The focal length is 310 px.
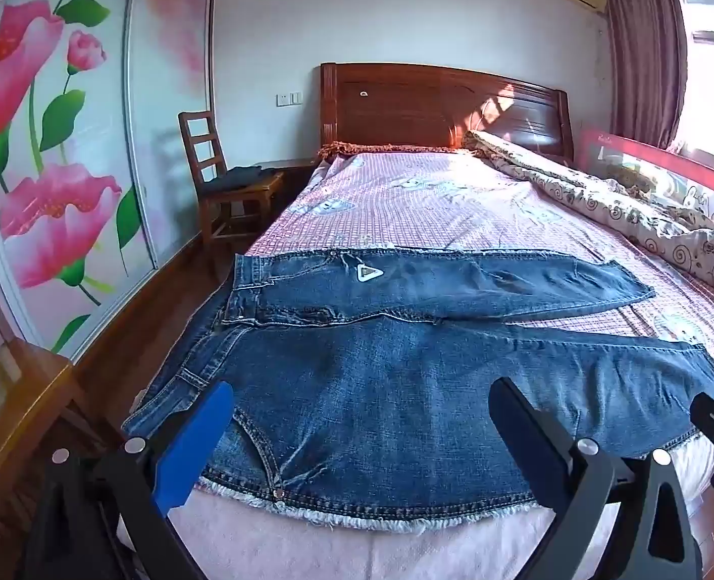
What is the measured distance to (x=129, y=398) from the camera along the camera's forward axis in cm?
79.7

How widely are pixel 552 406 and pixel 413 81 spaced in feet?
6.538

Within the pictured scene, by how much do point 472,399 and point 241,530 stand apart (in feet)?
0.723

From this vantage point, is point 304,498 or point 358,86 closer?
point 304,498

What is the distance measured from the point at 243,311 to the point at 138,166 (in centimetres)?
130.4

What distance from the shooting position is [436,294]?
39.1 cm

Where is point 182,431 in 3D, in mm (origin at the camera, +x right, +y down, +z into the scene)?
(-50, 40, 71)

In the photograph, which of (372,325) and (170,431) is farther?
(372,325)

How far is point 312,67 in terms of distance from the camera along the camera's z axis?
63.60 inches

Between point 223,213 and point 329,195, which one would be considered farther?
point 223,213

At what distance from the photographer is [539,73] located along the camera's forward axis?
5.082 ft

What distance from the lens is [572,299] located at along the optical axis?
37.8 cm

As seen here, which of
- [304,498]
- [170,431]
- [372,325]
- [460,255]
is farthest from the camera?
[460,255]

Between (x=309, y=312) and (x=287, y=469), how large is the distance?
18.6cm

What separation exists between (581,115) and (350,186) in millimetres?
2143

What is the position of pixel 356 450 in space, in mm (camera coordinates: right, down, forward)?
(0, 120, 213)

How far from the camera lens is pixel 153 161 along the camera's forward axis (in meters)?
1.210

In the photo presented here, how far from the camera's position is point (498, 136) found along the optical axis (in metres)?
1.737

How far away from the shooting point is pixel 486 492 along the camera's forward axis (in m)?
0.176

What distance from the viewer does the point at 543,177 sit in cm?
103.1

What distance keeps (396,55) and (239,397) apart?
2.116 metres

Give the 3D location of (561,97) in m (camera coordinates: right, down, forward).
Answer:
(1.488, -1.418, 1.580)

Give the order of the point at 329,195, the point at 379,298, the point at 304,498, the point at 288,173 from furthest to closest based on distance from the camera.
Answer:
the point at 288,173 → the point at 329,195 → the point at 379,298 → the point at 304,498
